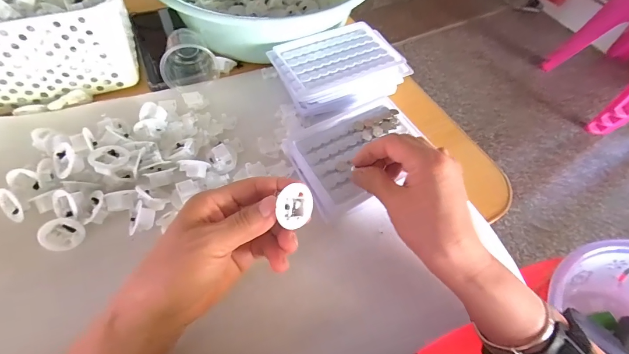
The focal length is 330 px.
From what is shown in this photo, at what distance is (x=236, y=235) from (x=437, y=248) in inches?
5.55

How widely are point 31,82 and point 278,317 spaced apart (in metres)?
0.368

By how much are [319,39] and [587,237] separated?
1260mm

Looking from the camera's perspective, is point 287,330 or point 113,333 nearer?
point 113,333

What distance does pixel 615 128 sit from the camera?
139.3 centimetres

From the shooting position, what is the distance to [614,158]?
1.354 metres

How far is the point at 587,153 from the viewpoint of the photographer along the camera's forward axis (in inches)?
54.06

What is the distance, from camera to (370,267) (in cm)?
32.0

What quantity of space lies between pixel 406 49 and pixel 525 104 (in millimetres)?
555

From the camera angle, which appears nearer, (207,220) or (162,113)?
(207,220)

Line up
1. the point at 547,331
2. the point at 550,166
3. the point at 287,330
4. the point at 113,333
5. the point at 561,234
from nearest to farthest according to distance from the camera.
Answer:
the point at 113,333 < the point at 547,331 < the point at 287,330 < the point at 561,234 < the point at 550,166

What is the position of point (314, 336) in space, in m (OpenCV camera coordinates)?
(0.000, 0.147, 0.307)

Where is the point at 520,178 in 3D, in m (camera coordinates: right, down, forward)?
(0.789, 0.006, 1.282)

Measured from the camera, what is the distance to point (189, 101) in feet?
1.323

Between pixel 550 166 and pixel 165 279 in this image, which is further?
pixel 550 166

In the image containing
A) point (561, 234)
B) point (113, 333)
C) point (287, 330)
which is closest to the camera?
point (113, 333)

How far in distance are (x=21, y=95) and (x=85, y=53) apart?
91 millimetres

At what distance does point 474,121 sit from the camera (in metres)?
1.395

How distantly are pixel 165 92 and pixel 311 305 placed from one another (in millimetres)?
297

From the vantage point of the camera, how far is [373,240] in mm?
320

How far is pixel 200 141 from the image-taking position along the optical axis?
36.9 cm

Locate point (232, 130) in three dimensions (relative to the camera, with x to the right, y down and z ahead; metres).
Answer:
(-0.094, -0.054, 0.386)

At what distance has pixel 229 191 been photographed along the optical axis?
249 mm
